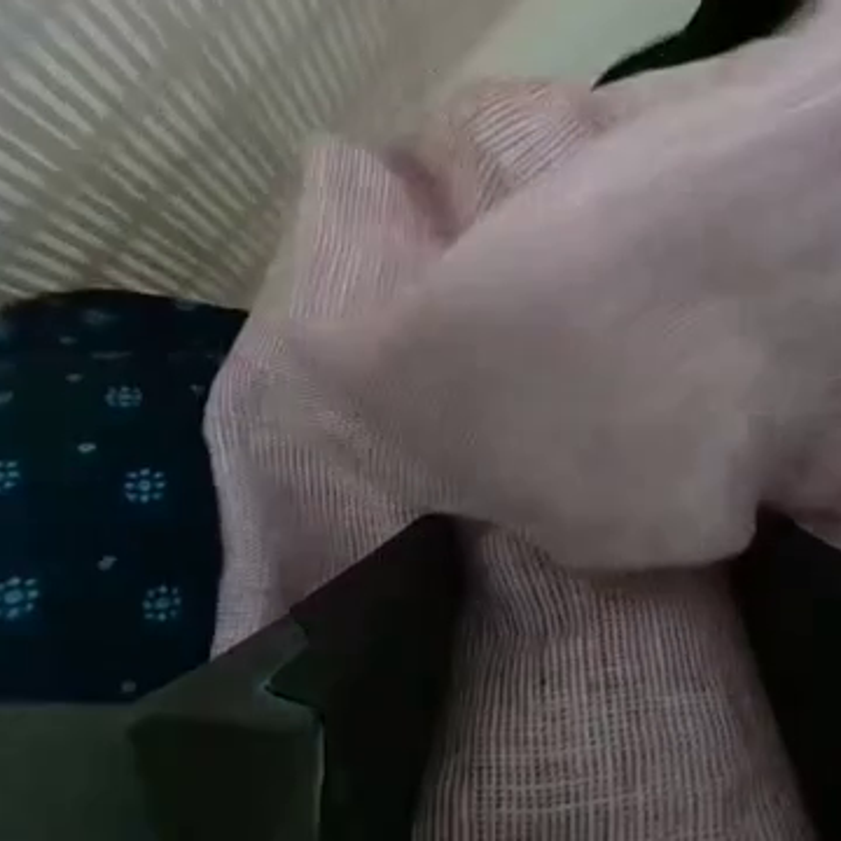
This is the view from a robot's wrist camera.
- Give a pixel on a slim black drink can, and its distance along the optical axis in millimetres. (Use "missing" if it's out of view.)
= missing
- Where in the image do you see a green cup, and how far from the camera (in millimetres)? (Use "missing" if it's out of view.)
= missing
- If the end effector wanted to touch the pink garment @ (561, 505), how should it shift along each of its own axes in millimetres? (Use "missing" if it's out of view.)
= left 6, up 12, back 9
